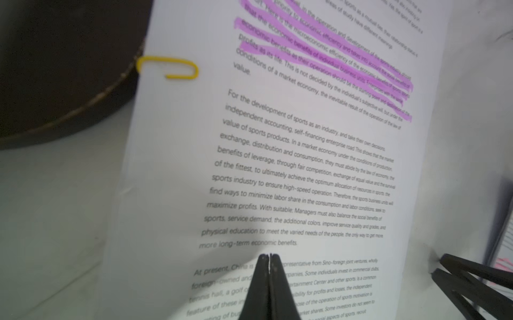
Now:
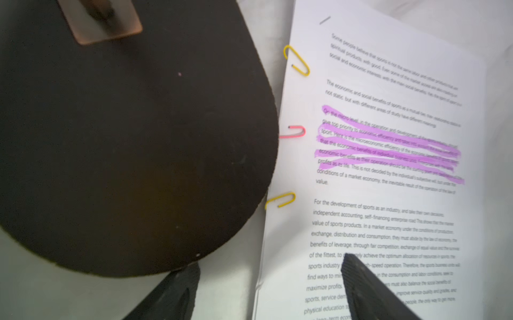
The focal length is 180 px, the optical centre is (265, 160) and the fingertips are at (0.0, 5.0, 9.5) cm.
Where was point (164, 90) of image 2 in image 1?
out of view
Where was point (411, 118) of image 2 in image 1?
[365, 27]
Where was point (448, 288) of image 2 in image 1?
[377, 225]
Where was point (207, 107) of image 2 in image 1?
out of view
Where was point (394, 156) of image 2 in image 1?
[340, 67]
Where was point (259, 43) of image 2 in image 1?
out of view
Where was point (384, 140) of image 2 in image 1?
[329, 44]
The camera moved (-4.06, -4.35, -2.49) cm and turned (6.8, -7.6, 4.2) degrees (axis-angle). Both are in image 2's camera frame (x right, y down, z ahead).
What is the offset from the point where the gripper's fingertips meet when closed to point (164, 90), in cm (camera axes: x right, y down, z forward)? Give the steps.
In image 1: out of view, so can't triangulate
Depth ≈ 8.1 cm
Right of the camera ≈ -4.6 cm
Down from the camera ≈ -3.0 cm
Offset = (right, down, depth) − fingertips = (-4.6, -3.0, 8.1) − (0.0, 5.0, 9.5) = (-4.6, -8.0, -1.4) cm
Would closing now pinch that exact spot? no
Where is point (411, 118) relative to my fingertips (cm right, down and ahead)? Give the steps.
In image 1: (365, 27)
Lens distortion: small
With the camera's turn undone = (365, 27) rotated by (-6.8, 7.6, -4.2) degrees = (379, 41)
Parallax in y = 41 − 118 = -77 px
Pixels from centre = 41 − 160 = -119 px
Depth = (focal length × move down − pixels from centre × move ahead) ÷ parallax = (180 × (-4.35) − (-119) × (-2.49)) ÷ (-77) = (-783 − 296.31) ÷ (-77) = -1079.31 ÷ (-77) = 14.0 cm
Right of the camera ≈ 11.3 cm
Down from the camera ≈ -3.1 cm
Offset = (right, down, depth) − fingertips = (11.3, -3.1, 14.0) − (0.0, 5.0, 9.5) = (11.3, -8.1, 4.5) cm
Would closing now pinch that exact spot? no
